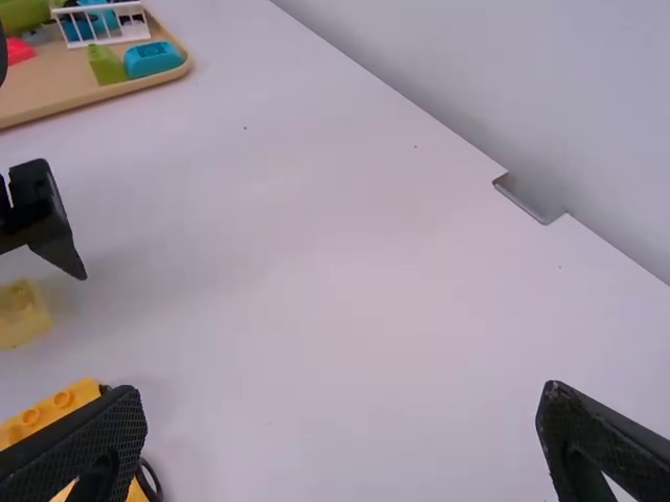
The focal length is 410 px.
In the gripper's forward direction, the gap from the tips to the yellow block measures 147 mm.
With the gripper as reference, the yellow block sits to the left.
